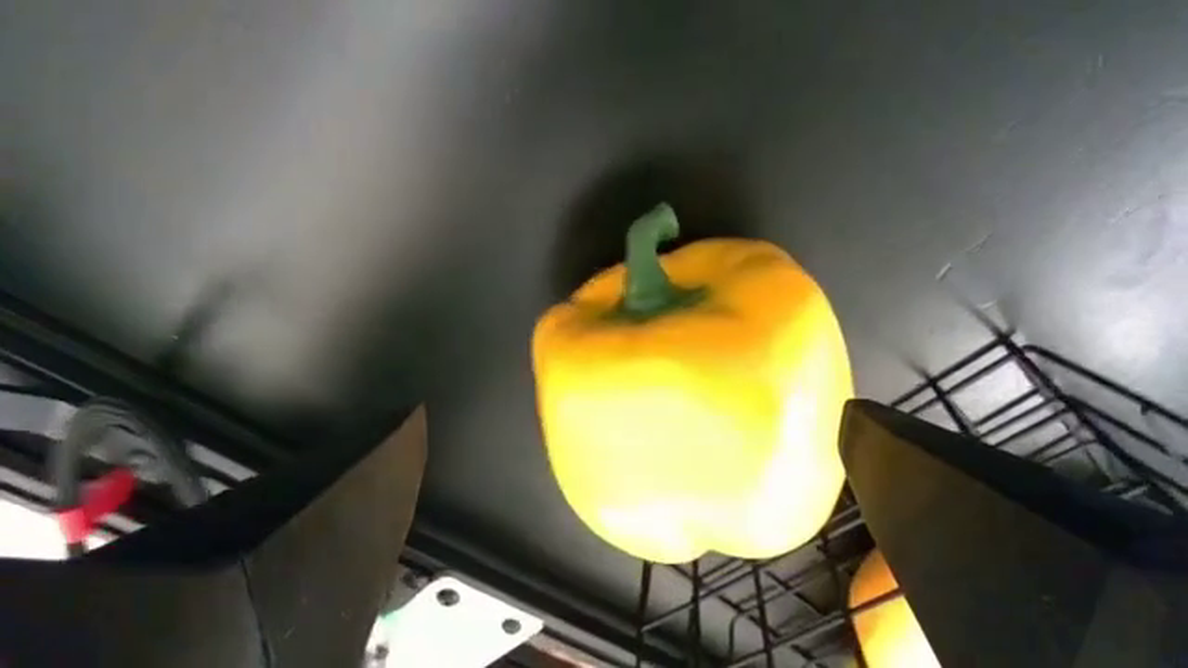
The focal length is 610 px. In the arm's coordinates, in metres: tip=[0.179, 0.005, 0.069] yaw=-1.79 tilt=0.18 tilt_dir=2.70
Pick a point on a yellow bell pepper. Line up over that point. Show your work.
Yellow bell pepper: at (691, 362)
Where the gripper would land: (646, 358)
Offset right in the picture ≈ 0.009 m
Offset up in the picture ≈ 0.000 m
Picture right, in the arm's axes = (cos(yaw), sin(yaw)) = (cos(-1.79), sin(-1.79)) = (-0.217, -0.976)
Picture up, in the arm's axes = (-sin(yaw), cos(yaw)) = (0.976, -0.217)
Move = offset right * picture right + offset up * picture up = 0.009 * (-0.217, -0.976) + 0.000 * (0.976, -0.217) = (-0.002, -0.009) m
Goal = tip + move = (0.179, 0.005) + (-0.002, -0.009) = (0.177, -0.004) m
Distance to move = sqrt((-0.002)^2 + (-0.009)^2) = 0.009 m
Already lined up (within 0.02 m)? 0.009 < 0.02, so yes
